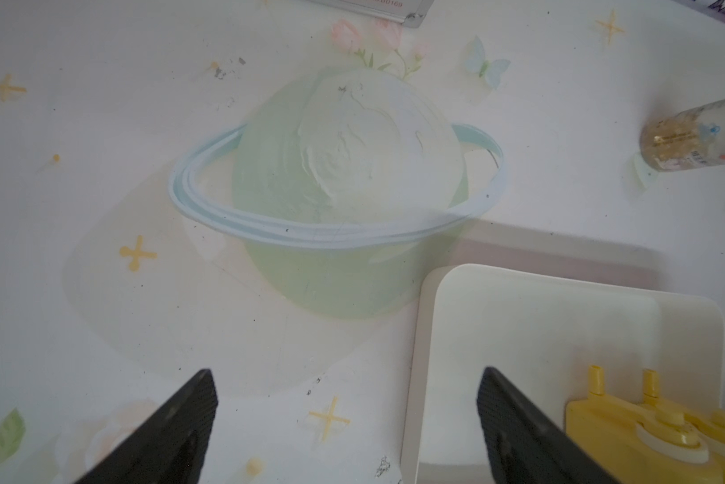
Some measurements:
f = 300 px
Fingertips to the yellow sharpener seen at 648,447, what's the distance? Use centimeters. 25.4 cm away.
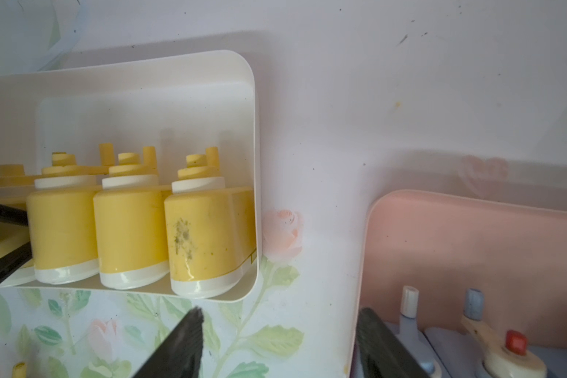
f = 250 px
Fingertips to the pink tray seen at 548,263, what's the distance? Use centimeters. 23.3 cm away.
